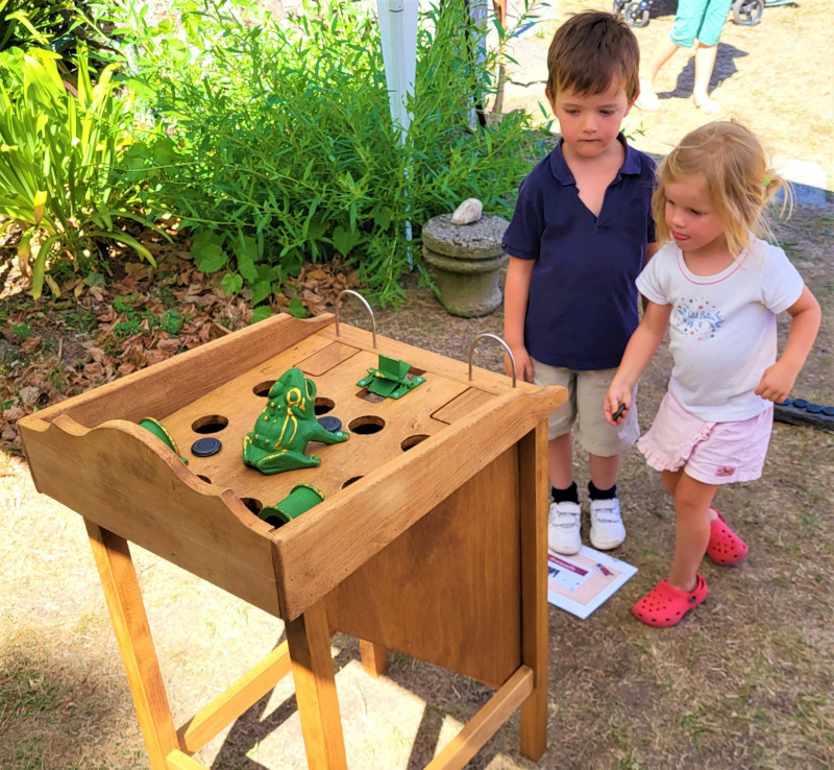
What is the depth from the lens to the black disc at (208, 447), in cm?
148.3
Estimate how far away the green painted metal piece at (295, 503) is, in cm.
129.8
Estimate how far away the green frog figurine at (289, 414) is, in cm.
143.2
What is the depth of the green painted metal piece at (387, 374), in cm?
163.3
